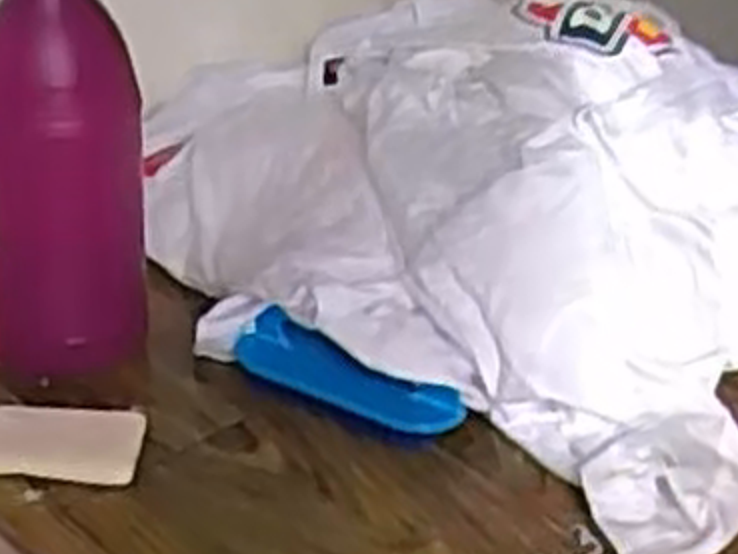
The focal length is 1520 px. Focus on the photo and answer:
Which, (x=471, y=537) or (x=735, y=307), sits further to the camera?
(x=735, y=307)

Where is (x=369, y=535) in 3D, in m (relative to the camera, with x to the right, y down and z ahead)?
(0.000, 0.124, 0.730)

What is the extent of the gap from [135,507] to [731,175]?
37.3cm

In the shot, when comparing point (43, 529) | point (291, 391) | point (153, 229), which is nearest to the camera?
point (43, 529)

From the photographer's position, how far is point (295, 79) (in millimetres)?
1055

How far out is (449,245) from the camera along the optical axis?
0.792 meters

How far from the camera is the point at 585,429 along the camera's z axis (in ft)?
2.576

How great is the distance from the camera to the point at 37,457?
74.4cm

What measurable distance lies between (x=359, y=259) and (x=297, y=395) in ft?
0.266

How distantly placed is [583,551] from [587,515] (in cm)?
2.0

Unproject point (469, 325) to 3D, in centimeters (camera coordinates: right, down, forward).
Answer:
(5.1, 2.4, 77.3)

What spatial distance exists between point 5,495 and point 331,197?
0.250m

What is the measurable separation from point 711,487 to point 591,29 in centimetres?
30.7

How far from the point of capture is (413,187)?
825mm

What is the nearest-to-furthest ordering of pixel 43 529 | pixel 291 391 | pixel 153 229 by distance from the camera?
pixel 43 529 < pixel 291 391 < pixel 153 229

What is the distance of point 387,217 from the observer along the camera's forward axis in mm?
825

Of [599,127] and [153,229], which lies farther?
[153,229]

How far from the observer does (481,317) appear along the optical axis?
77.0cm

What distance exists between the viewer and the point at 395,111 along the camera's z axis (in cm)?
86.4

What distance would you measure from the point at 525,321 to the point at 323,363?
0.353ft

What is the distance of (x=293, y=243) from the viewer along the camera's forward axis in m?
0.833

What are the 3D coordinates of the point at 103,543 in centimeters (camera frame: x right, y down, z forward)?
(-12.5, 12.5, 70.9)
